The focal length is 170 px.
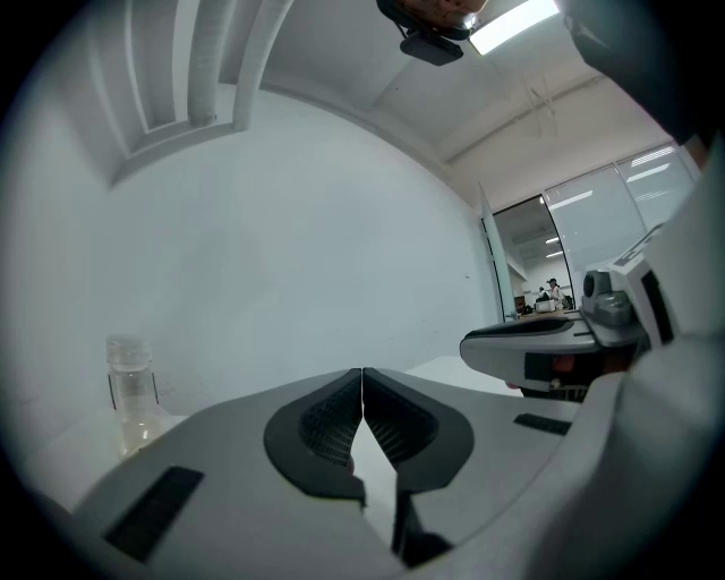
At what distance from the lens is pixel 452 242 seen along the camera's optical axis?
4.412ft

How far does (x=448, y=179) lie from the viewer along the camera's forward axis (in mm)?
1991

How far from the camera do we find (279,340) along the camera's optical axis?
0.532 m

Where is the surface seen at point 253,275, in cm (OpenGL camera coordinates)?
(-37.0, 4.4, -51.7)

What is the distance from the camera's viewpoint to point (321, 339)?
61.4 centimetres

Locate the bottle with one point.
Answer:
(131, 391)

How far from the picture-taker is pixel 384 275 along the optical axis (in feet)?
2.760

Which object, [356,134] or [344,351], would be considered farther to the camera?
[356,134]

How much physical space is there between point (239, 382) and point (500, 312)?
8.265ft

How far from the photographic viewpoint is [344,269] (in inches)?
28.41

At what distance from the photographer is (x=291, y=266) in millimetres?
597

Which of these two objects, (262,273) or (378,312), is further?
(378,312)

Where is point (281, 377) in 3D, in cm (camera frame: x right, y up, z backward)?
(-27.7, -30.1, -51.0)

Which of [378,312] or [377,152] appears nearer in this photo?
[378,312]

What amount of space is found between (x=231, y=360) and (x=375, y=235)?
2.655 ft

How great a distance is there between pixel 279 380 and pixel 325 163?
38.97 inches

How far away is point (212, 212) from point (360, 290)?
0.656 m

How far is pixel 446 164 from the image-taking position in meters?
2.144
